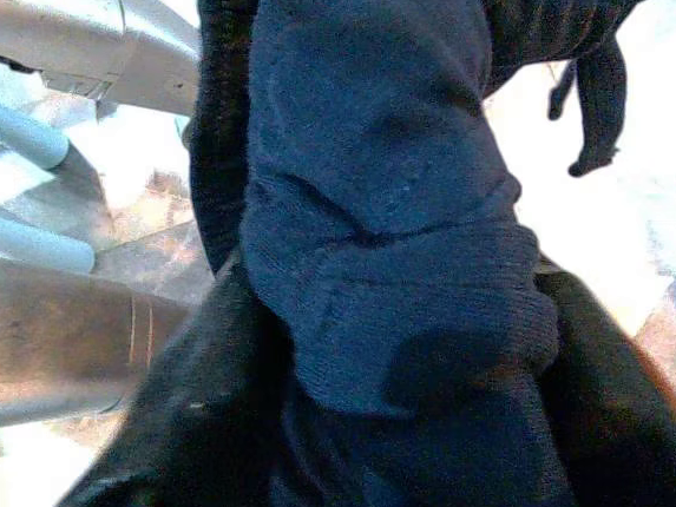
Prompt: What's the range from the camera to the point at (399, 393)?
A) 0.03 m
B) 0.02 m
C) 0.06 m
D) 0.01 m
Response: C

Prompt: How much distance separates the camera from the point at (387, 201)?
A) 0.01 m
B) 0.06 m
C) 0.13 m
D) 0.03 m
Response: B

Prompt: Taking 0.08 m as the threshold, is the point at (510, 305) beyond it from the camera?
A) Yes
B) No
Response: B

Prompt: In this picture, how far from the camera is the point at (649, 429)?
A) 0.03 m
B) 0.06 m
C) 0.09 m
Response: B

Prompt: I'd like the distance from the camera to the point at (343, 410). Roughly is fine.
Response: 0.06 m

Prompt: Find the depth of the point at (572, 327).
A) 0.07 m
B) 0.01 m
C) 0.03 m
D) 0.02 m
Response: A

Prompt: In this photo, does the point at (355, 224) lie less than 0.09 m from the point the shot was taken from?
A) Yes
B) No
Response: A

